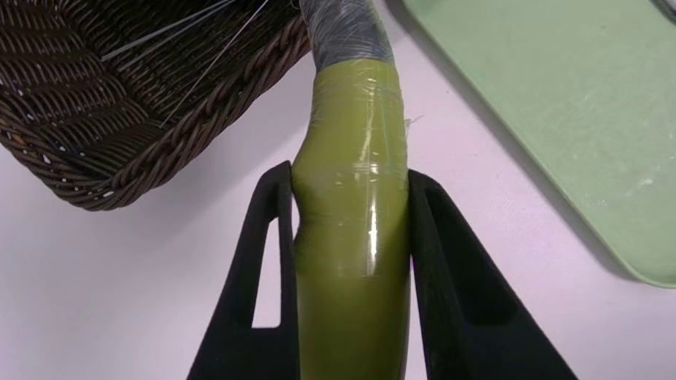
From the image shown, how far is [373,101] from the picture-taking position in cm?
12.0

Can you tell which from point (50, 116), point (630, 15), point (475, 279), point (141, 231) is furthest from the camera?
point (141, 231)

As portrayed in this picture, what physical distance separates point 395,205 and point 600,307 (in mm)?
246

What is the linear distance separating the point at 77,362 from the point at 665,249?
1.335ft

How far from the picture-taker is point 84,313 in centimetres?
33.8

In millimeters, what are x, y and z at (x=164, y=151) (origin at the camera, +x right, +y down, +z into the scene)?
(-83, -18, 222)

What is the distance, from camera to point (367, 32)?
12.5 centimetres

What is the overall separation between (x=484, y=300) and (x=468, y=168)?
224mm

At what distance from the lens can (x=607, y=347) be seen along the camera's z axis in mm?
300

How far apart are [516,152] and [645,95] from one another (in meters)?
0.080

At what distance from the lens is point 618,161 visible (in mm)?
292

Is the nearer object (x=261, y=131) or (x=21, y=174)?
(x=261, y=131)

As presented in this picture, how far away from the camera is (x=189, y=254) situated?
0.326 m

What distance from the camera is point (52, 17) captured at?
0.301 m

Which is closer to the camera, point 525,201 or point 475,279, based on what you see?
point 475,279

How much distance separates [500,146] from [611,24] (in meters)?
0.095

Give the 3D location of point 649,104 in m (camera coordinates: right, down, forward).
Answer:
(0.185, -0.051, 0.288)

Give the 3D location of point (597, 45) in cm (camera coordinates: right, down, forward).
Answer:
(15.4, -8.6, 28.9)

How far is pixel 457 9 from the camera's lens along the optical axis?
296mm

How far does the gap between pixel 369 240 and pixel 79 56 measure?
0.903ft

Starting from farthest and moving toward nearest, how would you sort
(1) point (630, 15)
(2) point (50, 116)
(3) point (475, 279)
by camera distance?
(1) point (630, 15)
(2) point (50, 116)
(3) point (475, 279)

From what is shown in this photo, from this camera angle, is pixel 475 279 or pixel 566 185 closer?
pixel 475 279

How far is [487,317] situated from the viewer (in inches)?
3.35
